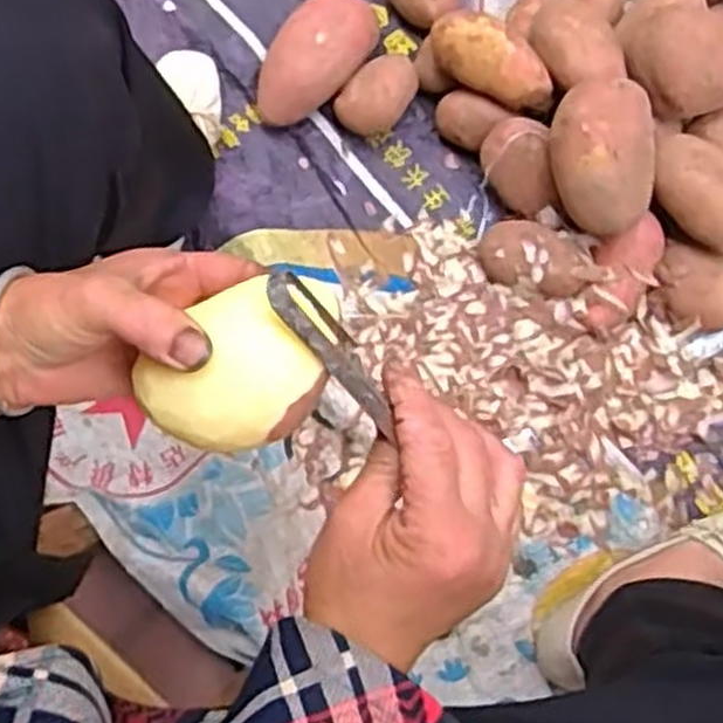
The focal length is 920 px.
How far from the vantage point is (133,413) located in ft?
2.660

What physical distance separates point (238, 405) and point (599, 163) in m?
0.464

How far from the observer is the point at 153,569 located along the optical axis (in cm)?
72.2

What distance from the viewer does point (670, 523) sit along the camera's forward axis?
80.4 centimetres

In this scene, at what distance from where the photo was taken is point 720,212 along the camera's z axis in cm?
75.5

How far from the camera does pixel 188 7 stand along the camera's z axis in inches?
34.02

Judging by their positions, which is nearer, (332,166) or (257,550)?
(257,550)

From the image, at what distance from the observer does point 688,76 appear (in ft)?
2.492

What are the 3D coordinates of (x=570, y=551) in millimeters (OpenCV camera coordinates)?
(177, 161, 808)

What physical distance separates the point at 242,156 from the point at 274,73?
0.083 m

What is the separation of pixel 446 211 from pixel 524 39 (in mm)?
166

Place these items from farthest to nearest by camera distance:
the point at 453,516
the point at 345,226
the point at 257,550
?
the point at 345,226, the point at 257,550, the point at 453,516

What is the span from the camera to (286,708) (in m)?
0.377

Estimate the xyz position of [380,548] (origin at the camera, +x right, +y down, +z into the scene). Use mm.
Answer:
(8, 76, 385)

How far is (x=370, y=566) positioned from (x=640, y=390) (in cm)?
50.1

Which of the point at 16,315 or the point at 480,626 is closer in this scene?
the point at 16,315

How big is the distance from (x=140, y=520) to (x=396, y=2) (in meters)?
0.526

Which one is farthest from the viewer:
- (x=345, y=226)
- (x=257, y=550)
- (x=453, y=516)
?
(x=345, y=226)

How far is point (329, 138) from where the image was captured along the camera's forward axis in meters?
0.857

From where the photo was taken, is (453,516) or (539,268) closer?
(453,516)

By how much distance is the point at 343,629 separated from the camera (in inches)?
15.24

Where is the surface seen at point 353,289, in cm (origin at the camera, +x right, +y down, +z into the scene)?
(-0.7, -6.6, 84.2)

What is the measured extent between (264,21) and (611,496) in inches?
21.60
